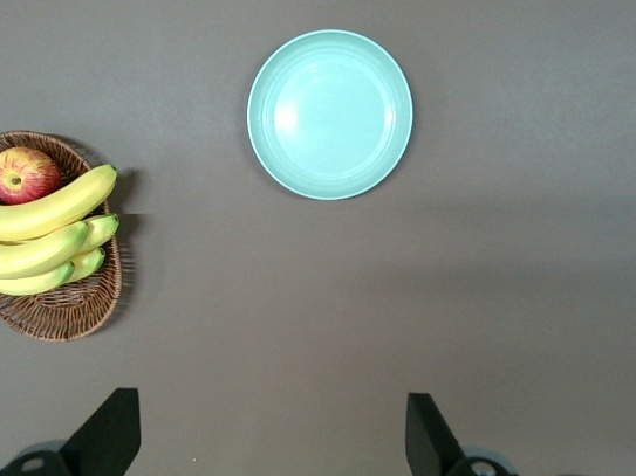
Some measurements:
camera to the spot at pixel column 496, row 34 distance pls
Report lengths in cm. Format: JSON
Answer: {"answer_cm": 55.2}
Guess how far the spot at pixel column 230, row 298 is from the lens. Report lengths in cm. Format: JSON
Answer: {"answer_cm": 61.7}
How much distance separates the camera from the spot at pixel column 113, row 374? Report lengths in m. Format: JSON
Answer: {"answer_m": 0.641}
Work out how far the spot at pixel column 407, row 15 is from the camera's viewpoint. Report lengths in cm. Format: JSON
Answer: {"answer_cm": 54.9}
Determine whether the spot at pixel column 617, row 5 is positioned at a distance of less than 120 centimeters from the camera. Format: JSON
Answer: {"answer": true}
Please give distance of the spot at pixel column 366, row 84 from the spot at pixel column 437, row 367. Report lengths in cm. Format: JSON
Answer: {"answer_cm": 39.1}
